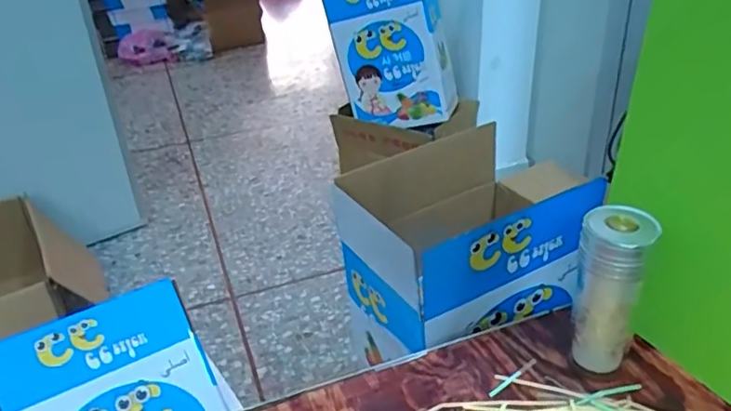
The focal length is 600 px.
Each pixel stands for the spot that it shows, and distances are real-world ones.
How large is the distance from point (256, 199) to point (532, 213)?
5.112ft

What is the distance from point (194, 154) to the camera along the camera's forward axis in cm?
258.0

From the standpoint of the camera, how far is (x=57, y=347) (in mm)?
974

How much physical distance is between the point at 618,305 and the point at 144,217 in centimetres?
194.6

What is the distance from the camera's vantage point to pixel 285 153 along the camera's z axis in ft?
7.967

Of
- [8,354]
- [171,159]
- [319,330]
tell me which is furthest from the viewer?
[171,159]

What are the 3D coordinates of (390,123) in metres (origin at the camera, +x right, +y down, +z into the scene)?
(0.074, -0.247, 1.795)

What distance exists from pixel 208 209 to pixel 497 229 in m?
1.655

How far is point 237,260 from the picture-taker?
1.951 metres

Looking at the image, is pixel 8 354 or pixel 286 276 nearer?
pixel 8 354

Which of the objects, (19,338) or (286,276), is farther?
(286,276)

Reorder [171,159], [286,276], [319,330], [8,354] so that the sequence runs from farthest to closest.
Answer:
[171,159] > [286,276] > [319,330] > [8,354]

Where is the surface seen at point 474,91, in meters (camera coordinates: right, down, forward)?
(0.352, -0.367, 1.930)

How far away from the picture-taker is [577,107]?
76.77 inches

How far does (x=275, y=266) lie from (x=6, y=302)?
0.751 metres

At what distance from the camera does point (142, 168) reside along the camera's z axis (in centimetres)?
263.1

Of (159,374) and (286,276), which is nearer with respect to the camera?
(159,374)

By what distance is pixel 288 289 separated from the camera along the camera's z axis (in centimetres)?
178.7

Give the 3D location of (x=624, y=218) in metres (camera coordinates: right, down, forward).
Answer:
(0.249, 0.012, 0.576)

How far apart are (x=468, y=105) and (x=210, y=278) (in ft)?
3.287

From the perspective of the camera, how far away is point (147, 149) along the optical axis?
269.5 cm

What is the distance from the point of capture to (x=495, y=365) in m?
0.679

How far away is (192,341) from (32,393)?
24.9cm
